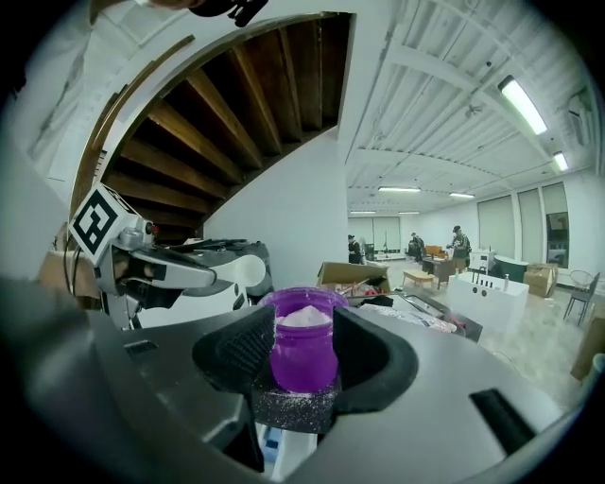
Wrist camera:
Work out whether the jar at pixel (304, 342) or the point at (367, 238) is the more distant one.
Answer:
That's the point at (367, 238).
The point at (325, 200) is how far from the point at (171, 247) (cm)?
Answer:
Just about 145.0 cm.
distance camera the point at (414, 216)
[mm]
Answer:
It's 3978 mm away.
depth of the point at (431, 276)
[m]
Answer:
2.693 m.
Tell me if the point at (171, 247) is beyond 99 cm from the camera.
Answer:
no
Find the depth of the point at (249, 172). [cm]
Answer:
It's about 154.2 cm away.
